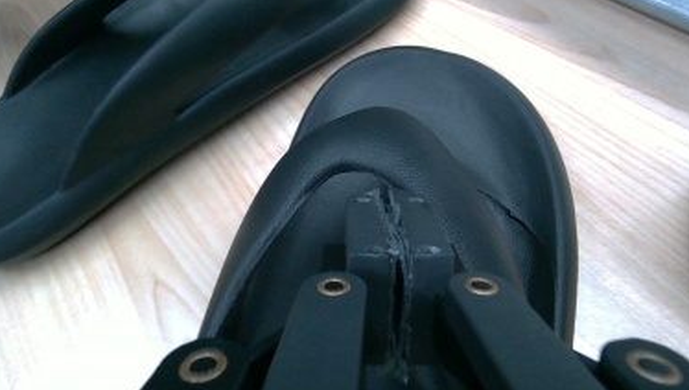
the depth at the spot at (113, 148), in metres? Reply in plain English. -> The z-distance from the camera to the spot at (113, 148) is 0.173 metres.
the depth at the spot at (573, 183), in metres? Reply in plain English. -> The z-distance from the camera to the spot at (573, 183) is 0.159 metres.
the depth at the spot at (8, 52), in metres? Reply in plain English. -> The z-distance from the camera to the spot at (8, 52) is 0.273 metres.
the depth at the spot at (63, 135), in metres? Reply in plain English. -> The z-distance from the camera to the spot at (63, 135) is 0.188 metres.
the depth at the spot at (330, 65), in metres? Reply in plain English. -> The z-distance from the camera to the spot at (330, 65) is 0.212 metres.
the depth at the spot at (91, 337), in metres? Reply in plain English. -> The z-distance from the camera to the spot at (91, 337) is 0.170 metres.
